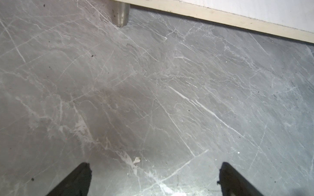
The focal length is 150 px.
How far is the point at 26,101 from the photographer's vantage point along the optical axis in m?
0.15

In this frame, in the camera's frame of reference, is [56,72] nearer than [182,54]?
Yes

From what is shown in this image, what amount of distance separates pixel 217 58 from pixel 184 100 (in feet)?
0.28

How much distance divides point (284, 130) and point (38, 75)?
34.0cm

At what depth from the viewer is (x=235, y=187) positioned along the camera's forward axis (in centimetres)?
8.5

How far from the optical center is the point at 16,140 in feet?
0.47

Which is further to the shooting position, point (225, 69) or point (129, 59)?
point (225, 69)

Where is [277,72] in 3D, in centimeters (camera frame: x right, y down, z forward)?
(20.5, -4.0, 24.7)

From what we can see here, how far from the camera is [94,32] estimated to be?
0.18 m

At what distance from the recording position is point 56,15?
0.17 meters

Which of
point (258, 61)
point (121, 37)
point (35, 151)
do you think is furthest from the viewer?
point (258, 61)

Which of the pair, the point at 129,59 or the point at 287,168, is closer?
the point at 129,59

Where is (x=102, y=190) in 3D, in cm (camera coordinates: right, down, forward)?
(-5.5, 8.8, 15.4)

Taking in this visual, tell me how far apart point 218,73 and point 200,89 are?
41mm

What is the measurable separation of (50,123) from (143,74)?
0.11 m

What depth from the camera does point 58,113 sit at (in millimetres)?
154

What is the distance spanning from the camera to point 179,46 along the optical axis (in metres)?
0.21

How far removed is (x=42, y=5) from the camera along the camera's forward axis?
0.549 feet

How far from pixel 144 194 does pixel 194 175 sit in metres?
0.06

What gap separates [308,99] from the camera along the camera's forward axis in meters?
0.25

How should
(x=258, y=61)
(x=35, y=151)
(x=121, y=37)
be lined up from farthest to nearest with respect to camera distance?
(x=258, y=61) → (x=121, y=37) → (x=35, y=151)

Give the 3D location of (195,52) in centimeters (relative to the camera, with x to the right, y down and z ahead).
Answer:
(5.7, -6.3, 21.1)

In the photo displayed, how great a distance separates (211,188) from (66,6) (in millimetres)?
275
